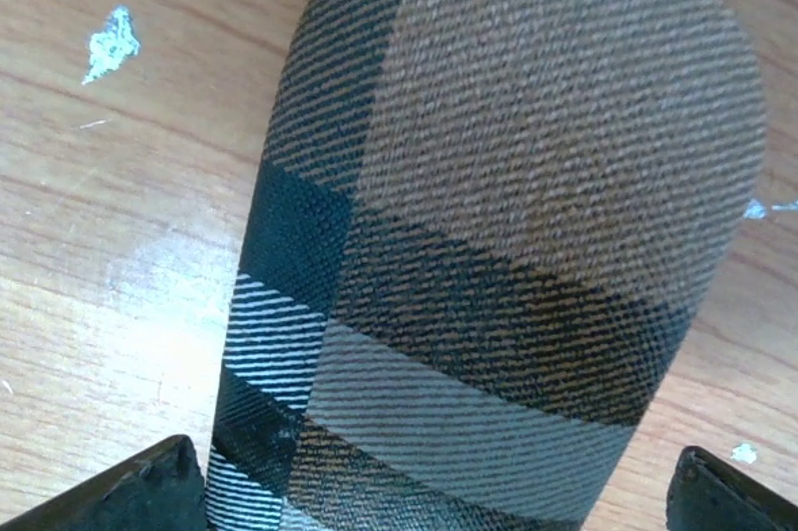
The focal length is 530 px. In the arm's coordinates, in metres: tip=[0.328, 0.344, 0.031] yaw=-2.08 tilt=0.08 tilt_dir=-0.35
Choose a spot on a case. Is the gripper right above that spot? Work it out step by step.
Case: at (514, 230)
Spot straight below the gripper: (440, 461)
Error right in the image: about 0.010 m
Error up in the image: about 0.048 m
Image right, in the arm's axes = (cos(yaw), sin(yaw)) = (cos(-2.08), sin(-2.08)) = (-0.487, -0.873)
Image up, in the arm's axes = (-sin(yaw), cos(yaw)) = (0.873, -0.487)
Move = error right * image right + error up * image up = 0.010 * (-0.487, -0.873) + 0.048 * (0.873, -0.487) = (0.037, -0.032) m
Goal = tip + move = (0.328, 0.344) + (0.037, -0.032) = (0.365, 0.312) m
Length of the move = sqrt(0.037^2 + (-0.032)^2) = 0.049 m
Lined up (within 0.02 m)? 0.049 >= 0.02, so no
